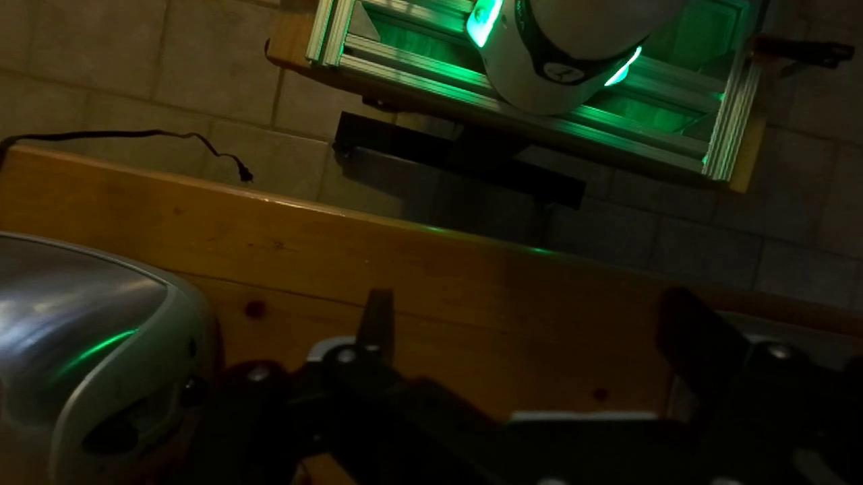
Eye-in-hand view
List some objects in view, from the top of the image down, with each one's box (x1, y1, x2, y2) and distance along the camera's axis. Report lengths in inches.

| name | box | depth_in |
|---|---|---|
| white object | [467, 0, 688, 115] | 15.5 |
| aluminum profile frame | [307, 0, 761, 181] | 22.0 |
| black clamp | [752, 36, 856, 77] | 21.5 |

